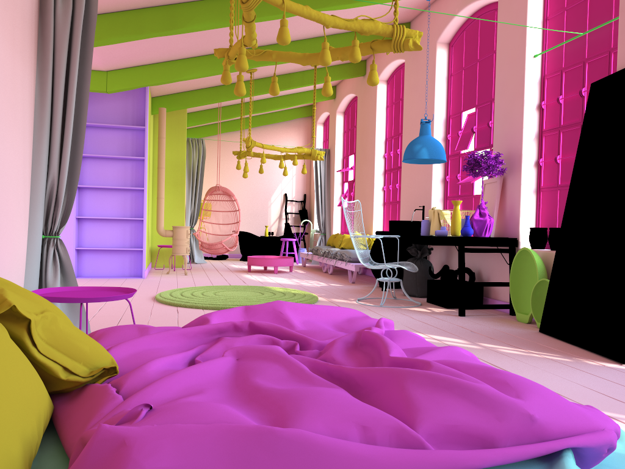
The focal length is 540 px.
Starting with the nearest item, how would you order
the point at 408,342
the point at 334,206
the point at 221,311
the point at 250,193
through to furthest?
1. the point at 408,342
2. the point at 221,311
3. the point at 334,206
4. the point at 250,193

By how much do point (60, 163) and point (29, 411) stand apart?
3.12 metres

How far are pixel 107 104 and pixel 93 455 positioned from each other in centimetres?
816

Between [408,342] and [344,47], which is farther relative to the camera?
[344,47]

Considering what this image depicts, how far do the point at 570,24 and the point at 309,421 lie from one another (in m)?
5.39

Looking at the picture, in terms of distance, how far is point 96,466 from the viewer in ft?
3.74

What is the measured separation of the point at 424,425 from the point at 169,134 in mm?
9932

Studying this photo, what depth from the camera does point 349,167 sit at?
41.1ft

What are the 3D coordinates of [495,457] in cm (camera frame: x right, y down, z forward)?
(47, 55, 139)

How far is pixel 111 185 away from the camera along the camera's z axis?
8456mm

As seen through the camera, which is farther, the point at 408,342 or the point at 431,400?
the point at 408,342

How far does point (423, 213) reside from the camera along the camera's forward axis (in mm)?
7258

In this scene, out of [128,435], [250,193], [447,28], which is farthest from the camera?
[250,193]

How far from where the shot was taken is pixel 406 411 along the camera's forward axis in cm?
150

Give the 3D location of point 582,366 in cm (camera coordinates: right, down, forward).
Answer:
(179, 83, 359)

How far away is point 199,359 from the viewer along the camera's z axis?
2.00 metres

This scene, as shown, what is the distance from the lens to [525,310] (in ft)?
17.5

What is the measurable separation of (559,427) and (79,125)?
3658 millimetres

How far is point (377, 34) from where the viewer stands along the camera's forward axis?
4248mm

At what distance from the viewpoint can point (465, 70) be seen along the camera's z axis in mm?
7272

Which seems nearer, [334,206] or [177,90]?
[177,90]

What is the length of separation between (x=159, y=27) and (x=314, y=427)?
17.5 feet

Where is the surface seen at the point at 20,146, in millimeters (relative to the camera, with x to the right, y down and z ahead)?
(-1869, -604, 3464)
